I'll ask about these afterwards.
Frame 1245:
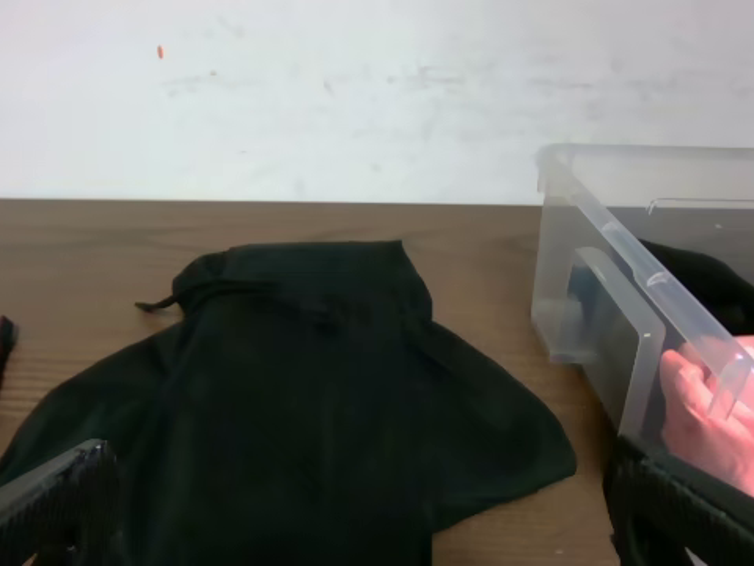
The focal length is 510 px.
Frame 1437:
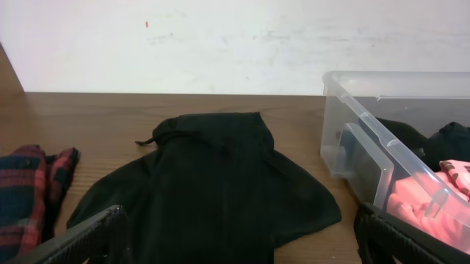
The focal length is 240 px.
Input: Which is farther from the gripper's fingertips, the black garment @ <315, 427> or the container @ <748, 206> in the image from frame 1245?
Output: container
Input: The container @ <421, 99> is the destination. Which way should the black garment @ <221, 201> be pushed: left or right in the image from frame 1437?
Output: right
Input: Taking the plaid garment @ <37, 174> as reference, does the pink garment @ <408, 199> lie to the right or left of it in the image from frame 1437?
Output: right
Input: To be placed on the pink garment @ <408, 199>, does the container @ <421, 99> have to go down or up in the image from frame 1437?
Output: down
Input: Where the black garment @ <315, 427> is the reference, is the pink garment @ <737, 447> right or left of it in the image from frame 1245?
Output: right
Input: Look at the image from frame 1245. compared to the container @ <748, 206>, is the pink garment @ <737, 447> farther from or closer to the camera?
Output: closer
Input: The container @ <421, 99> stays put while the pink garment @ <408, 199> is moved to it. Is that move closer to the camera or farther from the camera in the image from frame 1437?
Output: farther
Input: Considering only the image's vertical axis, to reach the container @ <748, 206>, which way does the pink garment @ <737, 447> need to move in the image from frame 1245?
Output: up
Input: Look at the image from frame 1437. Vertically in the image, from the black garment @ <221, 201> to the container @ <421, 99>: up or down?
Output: up
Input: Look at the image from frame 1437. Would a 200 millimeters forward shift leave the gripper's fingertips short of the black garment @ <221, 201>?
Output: No
